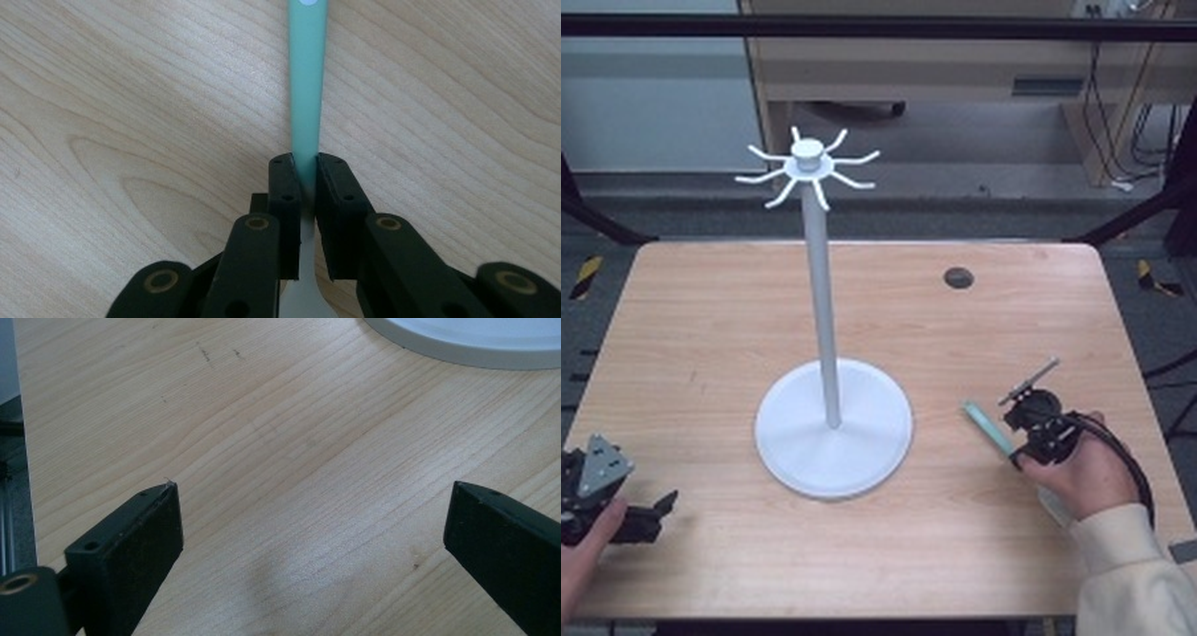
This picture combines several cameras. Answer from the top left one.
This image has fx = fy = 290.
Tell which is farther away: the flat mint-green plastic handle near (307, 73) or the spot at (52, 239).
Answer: The spot at (52, 239) is more distant.
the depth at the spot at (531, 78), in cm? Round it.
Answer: It's about 12 cm away.
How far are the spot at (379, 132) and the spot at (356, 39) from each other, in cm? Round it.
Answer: Straight line: 4 cm.
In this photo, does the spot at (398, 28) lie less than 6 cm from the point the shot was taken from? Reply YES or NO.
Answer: NO
